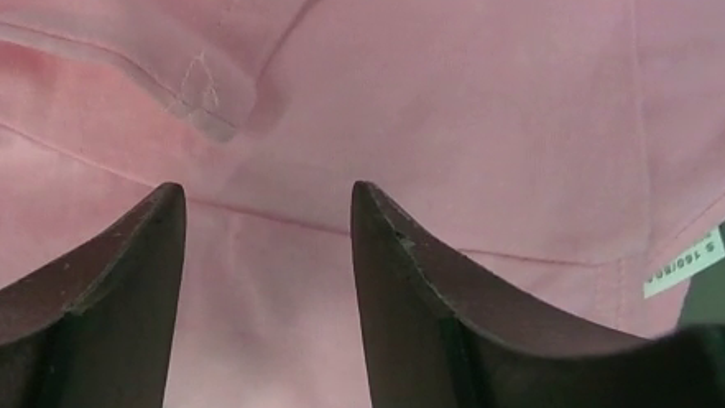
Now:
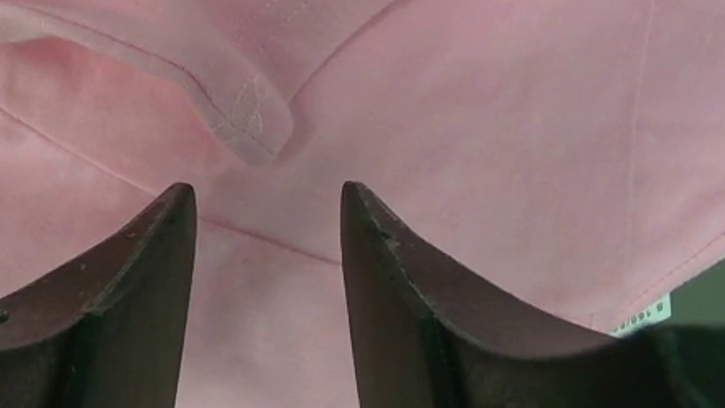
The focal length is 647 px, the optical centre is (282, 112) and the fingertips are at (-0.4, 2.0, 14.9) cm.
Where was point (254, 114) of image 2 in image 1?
[207, 90]
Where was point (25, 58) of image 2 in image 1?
out of view
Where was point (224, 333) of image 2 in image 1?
[223, 308]
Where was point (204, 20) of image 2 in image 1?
[145, 5]
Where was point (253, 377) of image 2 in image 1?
[260, 350]
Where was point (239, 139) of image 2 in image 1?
[195, 115]
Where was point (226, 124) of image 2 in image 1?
[177, 102]
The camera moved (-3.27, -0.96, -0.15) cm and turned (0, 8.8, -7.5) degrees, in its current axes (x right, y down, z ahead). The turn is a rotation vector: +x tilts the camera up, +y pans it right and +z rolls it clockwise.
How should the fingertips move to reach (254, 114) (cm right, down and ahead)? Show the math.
In image 1: (207, 90)
Lens distortion: small
Without the rotation = (207, 90) rotated by (0, -8.8, 7.5) degrees = (108, 73)
Parallax in x = 108 - 254 = -146 px
Pixels from centre = 108 - 282 = -174 px
Depth = (focal length * move right - pixels from centre * move ahead) / parallax = (647 * (-3.27) - (-174) * (-0.15)) / (-146) = (-2115.69 - 26.1) / (-146) = -2141.79 / (-146) = 14.7 cm
Right of the camera = (x - centre x) * depth / focal length = (254 - 282) * 14.7 / 647 = -0.6 cm
Down from the camera = (y - centre y) * depth / focal length = (114 - 112) * 14.7 / 647 = 0.0 cm
From the fingertips = (right, down, depth) - fingertips = (-0.6, 0.0, 14.7) - (-0.4, 2.0, 14.9) = (-0.2, -2.0, -0.2) cm
Would the fingertips close on that exact spot? maybe
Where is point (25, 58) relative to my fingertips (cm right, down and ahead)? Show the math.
In image 1: out of view, so can't triangulate
Depth by eye: about 15.1 cm
Right of the camera = (x - centre x) * depth / focal length = (25 - 282) * 15.1 / 647 = -6.0 cm
Down from the camera = (y - centre y) * depth / focal length = (58 - 112) * 15.1 / 647 = -1.3 cm
From the fingertips = (right, down, depth) - fingertips = (-6.0, -1.3, 15.1) - (-0.4, 2.0, 14.9) = (-5.6, -3.3, 0.2) cm
Would the fingertips close on that exact spot? no
